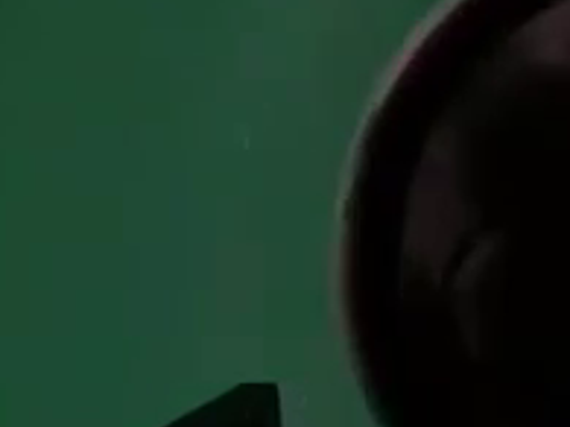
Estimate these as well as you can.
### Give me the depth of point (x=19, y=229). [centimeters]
24.5 cm

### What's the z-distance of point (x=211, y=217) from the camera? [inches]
9.3 in

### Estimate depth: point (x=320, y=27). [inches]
8.9 in

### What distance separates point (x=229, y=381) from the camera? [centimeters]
24.0 cm

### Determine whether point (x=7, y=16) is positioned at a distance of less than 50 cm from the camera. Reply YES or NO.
YES

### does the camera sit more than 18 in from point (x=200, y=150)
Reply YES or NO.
NO

